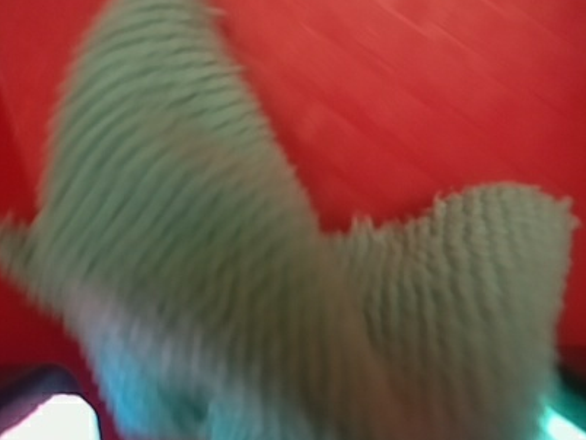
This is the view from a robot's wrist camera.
The camera is separated from the spot at pixel column 429, row 190 by 7.8 cm.
The spot at pixel column 120, row 63 sits 7.0 cm from the camera.
The z-distance from the camera to the spot at pixel column 196, row 124 is 7.1 cm.
From the spot at pixel column 193, row 48 to the spot at pixel column 293, row 37 it is 1.6 cm.
Measured from the camera, the spot at pixel column 293, row 37 is 7.4 cm away.
The estimated depth of the spot at pixel column 193, row 48 from the camera is 7.0 cm.
The spot at pixel column 34, row 195 has a depth from the camera of 7.9 cm.
Along the camera's viewing axis, the spot at pixel column 137, row 42 is 6.9 cm out.
